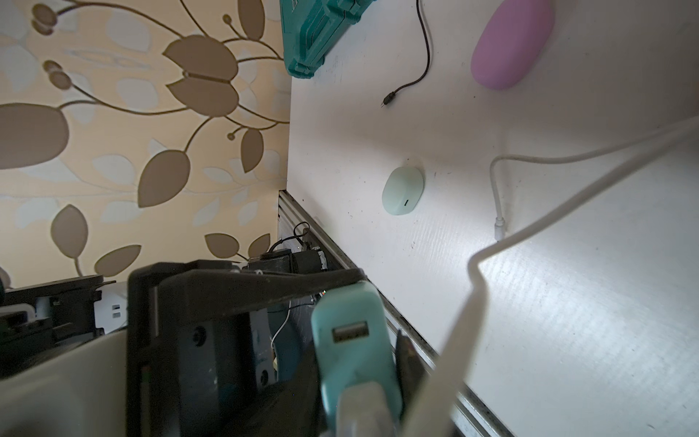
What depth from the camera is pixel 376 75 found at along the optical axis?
1.085 feet

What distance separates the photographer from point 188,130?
56.9 centimetres

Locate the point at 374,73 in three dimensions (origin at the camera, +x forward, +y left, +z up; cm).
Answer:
(33.4, -2.6, 17.9)

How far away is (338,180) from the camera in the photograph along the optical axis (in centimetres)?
43.7

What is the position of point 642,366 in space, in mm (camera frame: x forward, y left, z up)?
(153, -180, -90)

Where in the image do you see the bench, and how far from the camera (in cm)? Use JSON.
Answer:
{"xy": [567, 302], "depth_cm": 18.1}

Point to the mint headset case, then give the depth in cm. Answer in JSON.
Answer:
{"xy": [403, 191], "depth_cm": 28.2}

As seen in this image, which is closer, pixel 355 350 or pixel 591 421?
pixel 355 350

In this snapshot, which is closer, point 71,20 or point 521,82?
point 521,82

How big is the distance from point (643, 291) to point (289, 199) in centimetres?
63.0

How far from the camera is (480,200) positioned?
0.750ft

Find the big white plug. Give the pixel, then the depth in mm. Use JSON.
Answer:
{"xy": [359, 408], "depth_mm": 69}

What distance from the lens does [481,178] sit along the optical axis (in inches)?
8.90

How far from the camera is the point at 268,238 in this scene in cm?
78.8

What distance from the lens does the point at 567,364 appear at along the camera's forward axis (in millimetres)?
184

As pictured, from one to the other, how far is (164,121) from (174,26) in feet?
0.59

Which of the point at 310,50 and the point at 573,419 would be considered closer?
the point at 573,419

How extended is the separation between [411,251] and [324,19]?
35.0 cm

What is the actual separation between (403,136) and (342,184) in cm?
15.5

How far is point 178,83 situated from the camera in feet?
1.74

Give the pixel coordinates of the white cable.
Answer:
(499,226)
